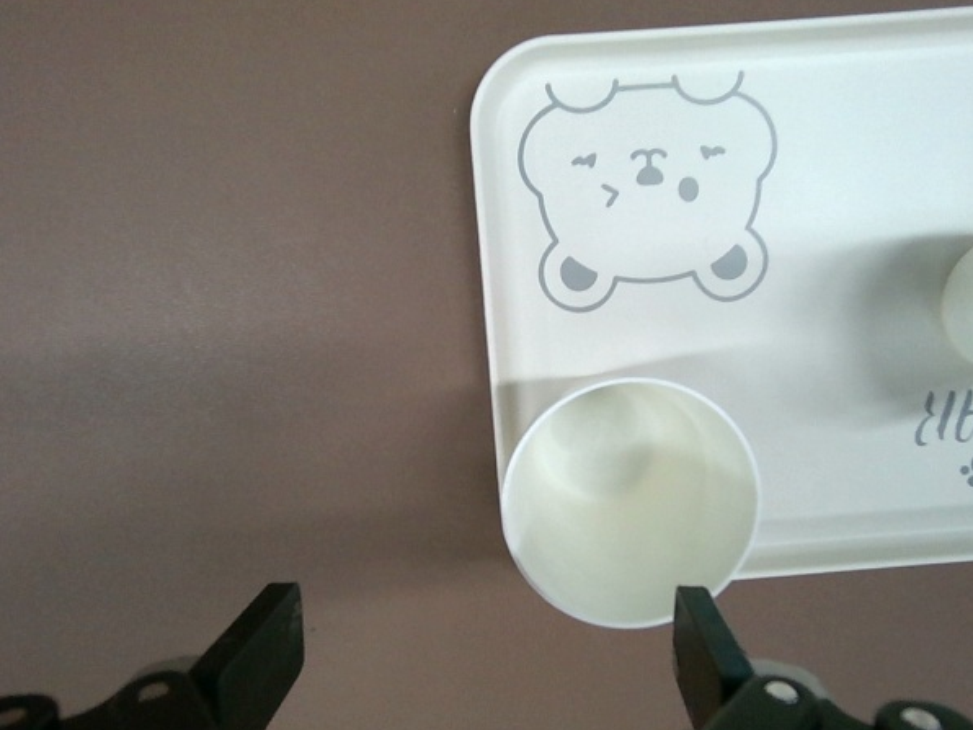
Which horizontal direction in the frame should the gripper slide to line up with the printed bear?
right
Does the tray seen at x=730, y=211 fall outside a 320mm radius around the gripper's fingertips?
no
Should the gripper go up or down in the frame to approach the printed bear?
up
